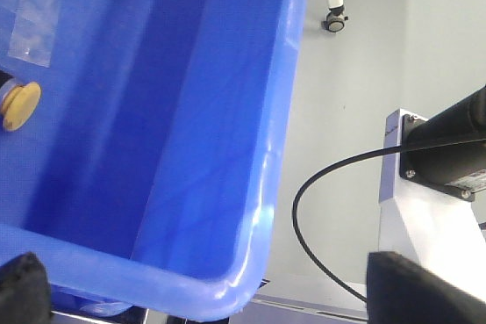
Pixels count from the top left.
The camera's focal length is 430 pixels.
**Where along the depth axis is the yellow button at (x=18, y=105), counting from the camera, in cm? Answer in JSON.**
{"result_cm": 28.8}

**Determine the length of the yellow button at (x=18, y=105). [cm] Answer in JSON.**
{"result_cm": 3.6}

